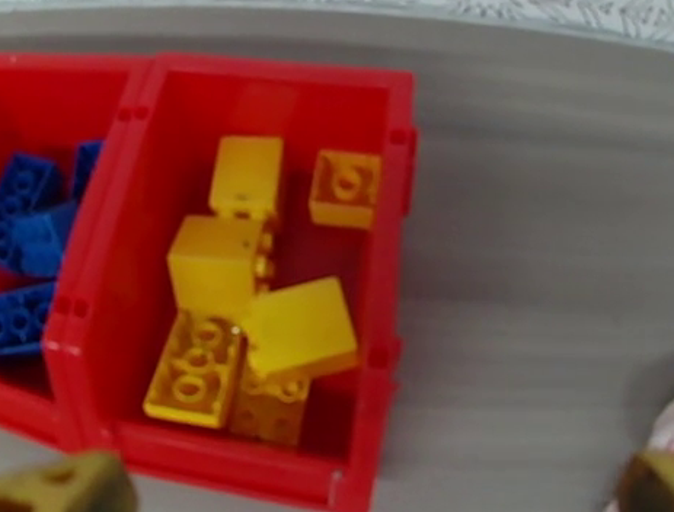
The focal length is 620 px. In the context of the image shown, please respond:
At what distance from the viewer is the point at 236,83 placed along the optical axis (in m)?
0.259

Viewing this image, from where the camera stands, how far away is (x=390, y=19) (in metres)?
0.369

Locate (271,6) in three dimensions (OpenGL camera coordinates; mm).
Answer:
(-49, 176, -407)

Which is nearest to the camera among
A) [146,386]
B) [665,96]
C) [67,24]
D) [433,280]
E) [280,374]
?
[280,374]

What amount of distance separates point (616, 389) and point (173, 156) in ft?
0.782

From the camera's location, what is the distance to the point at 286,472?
226 mm

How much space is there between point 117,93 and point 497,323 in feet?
0.707

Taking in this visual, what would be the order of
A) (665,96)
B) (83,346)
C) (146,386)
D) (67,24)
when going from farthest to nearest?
(67,24), (665,96), (146,386), (83,346)

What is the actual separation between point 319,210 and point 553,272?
12.1cm

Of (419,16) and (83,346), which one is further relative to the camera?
(419,16)

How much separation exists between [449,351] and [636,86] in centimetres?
20.9

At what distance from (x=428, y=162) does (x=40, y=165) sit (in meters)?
0.217

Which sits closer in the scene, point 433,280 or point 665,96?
point 433,280

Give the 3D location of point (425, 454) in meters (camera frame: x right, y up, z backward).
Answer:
(0.039, -0.090, -0.263)

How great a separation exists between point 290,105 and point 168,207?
73 millimetres

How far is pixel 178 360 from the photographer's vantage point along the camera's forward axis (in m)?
0.261

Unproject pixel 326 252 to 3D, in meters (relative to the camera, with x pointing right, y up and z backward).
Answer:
(-0.005, 0.002, -0.303)

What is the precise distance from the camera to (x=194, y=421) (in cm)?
23.4

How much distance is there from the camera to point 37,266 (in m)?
0.279

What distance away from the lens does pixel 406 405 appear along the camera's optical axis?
0.897 ft

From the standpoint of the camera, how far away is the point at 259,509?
257mm

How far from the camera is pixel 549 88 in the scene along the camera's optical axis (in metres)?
0.340

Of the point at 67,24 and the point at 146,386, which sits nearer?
the point at 146,386
